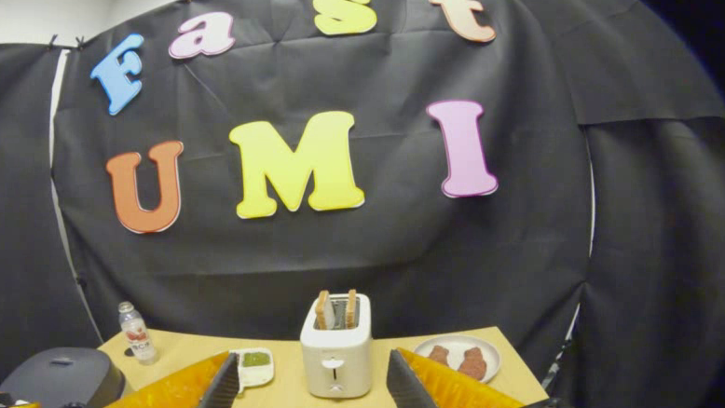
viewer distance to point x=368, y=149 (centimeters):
81.7
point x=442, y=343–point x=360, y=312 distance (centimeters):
23.4
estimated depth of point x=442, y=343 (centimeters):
60.8
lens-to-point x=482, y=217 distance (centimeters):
80.4
